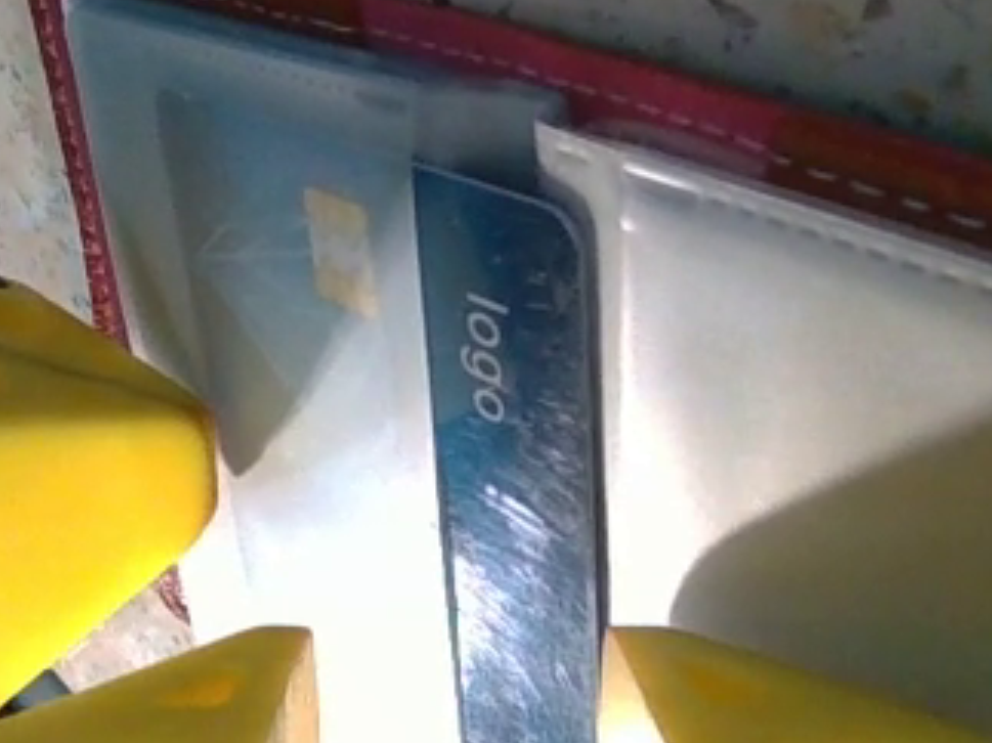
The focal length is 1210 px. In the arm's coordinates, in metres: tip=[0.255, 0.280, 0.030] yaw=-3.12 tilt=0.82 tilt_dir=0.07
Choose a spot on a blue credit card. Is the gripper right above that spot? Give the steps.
Blue credit card: pixel (502, 250)
Spot straight below the gripper: (578, 595)
Error right in the image ≈ -0.009 m
Error up in the image ≈ 0.030 m
Image right, in the arm's axes = (cos(yaw), sin(yaw)) = (cos(-3.12), sin(-3.12)) = (-1.000, -0.022)
Image up, in the arm's axes = (-sin(yaw), cos(yaw)) = (0.022, -1.000)
Move = error right × image right + error up × image up = -0.009 × (-1.000, -0.022) + 0.030 × (0.022, -1.000) = (0.010, -0.030) m
Goal = tip + move = (0.255, 0.280) + (0.010, -0.030) = (0.265, 0.250) m
Length of the move = √(0.010² + (-0.030)²) = 0.032 m
Lined up (within 0.02 m)? 0.032 ≥ 0.02, so no
